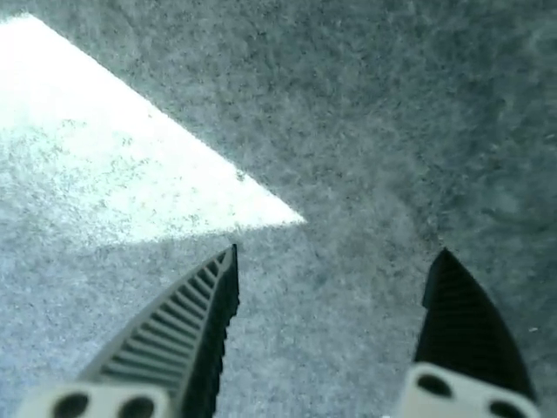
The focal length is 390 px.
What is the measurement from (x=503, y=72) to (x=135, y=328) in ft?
0.59

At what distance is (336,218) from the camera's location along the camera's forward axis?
0.650 ft

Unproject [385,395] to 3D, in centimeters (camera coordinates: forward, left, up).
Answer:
(23.1, -6.3, -10.8)

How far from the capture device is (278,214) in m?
0.20

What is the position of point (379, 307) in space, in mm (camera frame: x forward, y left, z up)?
(213, -55, -52)

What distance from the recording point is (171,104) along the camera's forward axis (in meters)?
0.18

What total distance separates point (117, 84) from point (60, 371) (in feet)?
0.58

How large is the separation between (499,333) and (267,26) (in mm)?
148

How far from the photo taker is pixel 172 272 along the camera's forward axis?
0.694 ft

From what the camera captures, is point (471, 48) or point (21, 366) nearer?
point (471, 48)

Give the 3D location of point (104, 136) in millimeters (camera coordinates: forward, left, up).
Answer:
(192, 84, 37)

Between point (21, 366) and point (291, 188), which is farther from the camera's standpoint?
point (21, 366)

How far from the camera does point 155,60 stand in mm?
180

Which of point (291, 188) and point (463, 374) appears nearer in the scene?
point (463, 374)

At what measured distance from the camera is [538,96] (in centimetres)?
17.7

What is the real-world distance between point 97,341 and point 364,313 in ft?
0.51

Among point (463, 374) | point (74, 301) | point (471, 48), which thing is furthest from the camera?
point (74, 301)

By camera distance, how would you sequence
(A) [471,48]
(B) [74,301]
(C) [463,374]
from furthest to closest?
(B) [74,301] → (A) [471,48] → (C) [463,374]

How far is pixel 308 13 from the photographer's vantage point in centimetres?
17.1

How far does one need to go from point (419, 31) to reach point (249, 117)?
0.273ft

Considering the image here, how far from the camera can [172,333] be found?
9.1cm

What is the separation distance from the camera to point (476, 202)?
193mm

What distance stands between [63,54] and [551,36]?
21.8 centimetres
